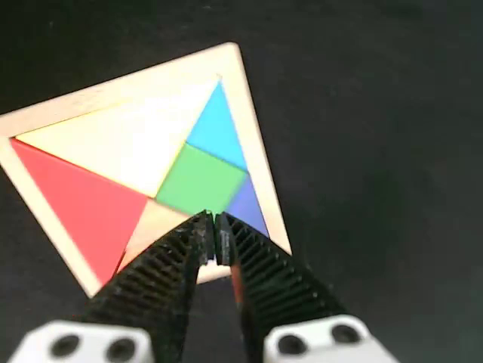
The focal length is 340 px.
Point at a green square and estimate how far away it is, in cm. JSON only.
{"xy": [201, 181], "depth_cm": 19.1}
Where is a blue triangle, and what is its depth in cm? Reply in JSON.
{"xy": [213, 132], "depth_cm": 18.0}
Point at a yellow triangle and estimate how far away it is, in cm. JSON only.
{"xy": [128, 143], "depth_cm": 17.2}
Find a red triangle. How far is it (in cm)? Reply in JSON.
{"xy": [99, 212], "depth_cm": 18.8}
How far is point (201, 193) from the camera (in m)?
0.19
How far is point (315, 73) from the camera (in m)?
0.18
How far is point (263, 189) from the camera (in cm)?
19.6
